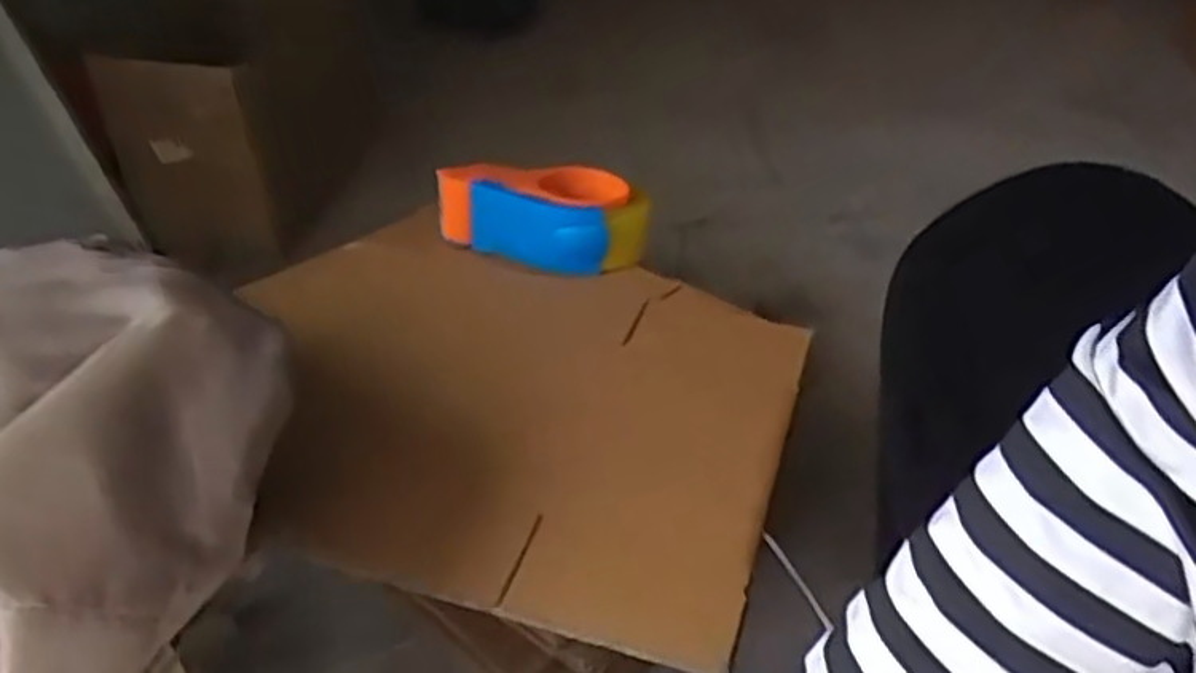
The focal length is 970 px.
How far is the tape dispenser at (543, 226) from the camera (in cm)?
79.6
